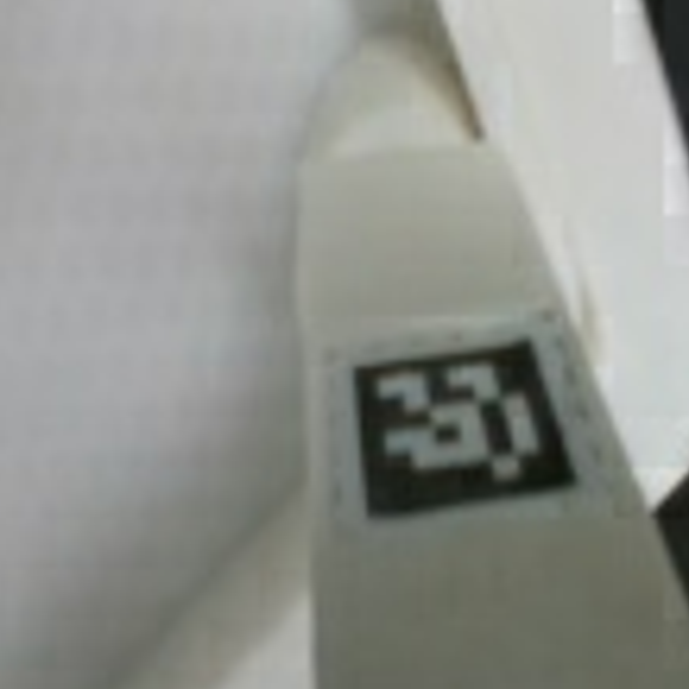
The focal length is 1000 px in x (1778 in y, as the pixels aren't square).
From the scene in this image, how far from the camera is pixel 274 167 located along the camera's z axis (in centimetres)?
18.8

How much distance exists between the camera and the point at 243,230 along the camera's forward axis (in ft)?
0.627

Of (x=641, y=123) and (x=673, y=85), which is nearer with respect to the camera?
(x=641, y=123)

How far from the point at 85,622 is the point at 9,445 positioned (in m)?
0.025

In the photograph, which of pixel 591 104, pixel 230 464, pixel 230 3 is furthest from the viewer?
pixel 230 464

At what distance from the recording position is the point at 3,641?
211mm

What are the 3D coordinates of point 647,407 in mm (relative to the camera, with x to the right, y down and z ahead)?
(53, 6, 168)

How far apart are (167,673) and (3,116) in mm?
65

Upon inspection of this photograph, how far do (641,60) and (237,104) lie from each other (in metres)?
0.073

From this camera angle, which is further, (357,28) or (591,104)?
(357,28)

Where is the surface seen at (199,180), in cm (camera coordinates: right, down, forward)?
(-2.6, -1.7, 18.9)

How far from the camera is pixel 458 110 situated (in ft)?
0.540

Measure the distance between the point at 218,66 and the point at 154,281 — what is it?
27 mm

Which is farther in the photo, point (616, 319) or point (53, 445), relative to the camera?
point (53, 445)

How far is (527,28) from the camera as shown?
15.3 centimetres

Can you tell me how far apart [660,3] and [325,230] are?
9.0cm

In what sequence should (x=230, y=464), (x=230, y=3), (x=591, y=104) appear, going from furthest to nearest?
(x=230, y=464)
(x=230, y=3)
(x=591, y=104)

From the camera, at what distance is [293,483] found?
0.203 m

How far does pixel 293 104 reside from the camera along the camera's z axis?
0.608ft

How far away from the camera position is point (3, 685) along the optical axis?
0.699 feet

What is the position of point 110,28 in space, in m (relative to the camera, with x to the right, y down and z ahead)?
(-0.041, -0.031, 0.183)

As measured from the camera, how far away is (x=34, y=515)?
204 millimetres

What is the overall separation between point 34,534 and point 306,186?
8.1 cm
